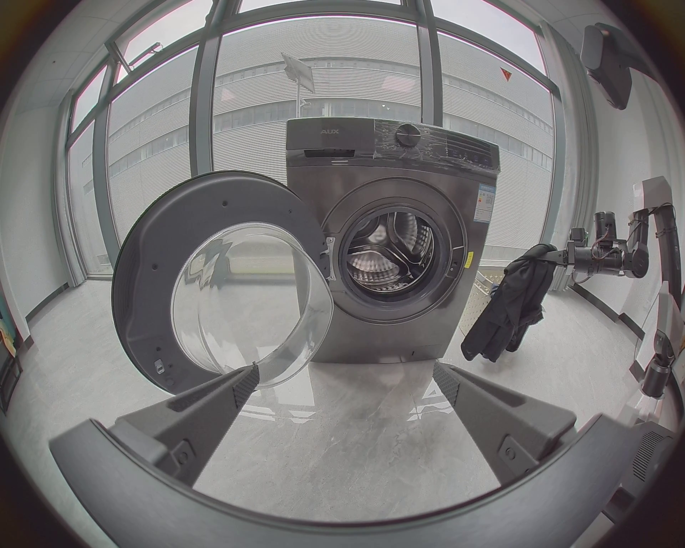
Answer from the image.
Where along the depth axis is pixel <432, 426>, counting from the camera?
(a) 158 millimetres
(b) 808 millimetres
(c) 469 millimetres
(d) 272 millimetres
(c)
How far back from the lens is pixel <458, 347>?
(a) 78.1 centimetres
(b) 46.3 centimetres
(a)
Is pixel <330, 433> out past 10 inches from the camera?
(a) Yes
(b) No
(a)
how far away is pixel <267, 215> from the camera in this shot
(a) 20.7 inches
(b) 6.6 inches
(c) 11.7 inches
(c)
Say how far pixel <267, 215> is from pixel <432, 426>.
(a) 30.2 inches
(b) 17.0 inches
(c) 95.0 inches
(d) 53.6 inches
(a)
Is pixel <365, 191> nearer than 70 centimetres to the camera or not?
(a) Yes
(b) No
(a)
